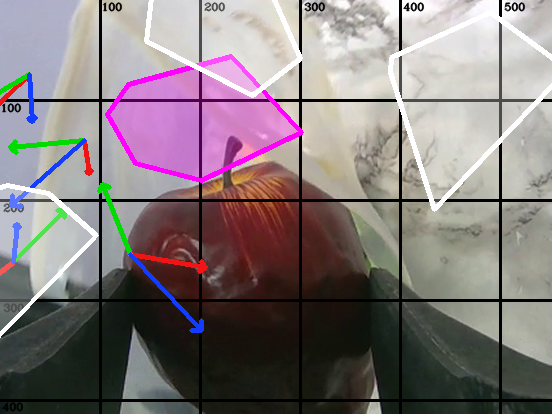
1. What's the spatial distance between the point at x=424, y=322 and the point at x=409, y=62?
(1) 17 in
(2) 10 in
(2) 10 in
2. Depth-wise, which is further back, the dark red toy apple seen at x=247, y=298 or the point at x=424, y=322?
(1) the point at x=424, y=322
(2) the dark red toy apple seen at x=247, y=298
(2) the dark red toy apple seen at x=247, y=298
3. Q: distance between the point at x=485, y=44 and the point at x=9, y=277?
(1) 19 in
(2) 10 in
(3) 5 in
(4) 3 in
(2) 10 in
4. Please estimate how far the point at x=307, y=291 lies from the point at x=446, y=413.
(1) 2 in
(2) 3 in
(1) 2 in
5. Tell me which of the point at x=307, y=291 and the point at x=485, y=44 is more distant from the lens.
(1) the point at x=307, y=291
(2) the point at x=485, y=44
(2) the point at x=485, y=44
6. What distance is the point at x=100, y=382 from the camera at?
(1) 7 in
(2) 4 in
(2) 4 in
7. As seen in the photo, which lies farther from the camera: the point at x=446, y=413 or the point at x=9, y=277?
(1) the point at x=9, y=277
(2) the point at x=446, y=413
(1) the point at x=9, y=277
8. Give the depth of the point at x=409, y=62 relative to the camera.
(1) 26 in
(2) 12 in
(2) 12 in
